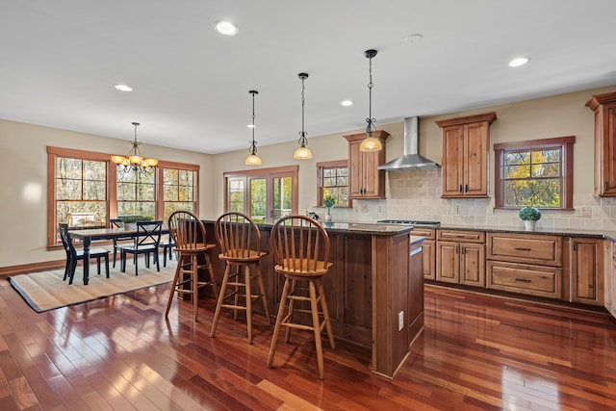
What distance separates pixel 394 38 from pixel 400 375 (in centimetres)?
273

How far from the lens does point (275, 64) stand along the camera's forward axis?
313cm

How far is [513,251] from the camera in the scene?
3.73 m

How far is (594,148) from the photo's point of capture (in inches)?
147

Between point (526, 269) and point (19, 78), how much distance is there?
637 centimetres

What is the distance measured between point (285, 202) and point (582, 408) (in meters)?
5.74

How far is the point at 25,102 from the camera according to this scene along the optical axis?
4234 mm

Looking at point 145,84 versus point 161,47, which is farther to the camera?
point 145,84

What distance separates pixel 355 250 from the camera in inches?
101

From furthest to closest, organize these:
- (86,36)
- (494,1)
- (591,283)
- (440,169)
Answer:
(440,169), (591,283), (86,36), (494,1)

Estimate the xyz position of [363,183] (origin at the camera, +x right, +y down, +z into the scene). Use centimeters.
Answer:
(98, -39, 532)

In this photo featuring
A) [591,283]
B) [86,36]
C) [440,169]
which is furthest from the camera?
[440,169]

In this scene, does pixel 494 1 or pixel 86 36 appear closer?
pixel 494 1

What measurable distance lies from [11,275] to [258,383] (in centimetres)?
541

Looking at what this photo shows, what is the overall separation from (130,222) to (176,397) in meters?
4.13

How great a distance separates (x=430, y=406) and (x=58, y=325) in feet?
11.0

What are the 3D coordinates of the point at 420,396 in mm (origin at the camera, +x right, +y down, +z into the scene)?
(706, 1201, 1886)

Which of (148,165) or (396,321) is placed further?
(148,165)

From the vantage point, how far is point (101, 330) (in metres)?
2.81

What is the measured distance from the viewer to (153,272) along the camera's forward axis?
5.07 metres

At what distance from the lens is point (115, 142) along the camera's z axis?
21.0 feet

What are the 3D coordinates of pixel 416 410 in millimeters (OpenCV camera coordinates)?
(633, 1199, 1751)

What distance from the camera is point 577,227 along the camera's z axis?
3.83 metres
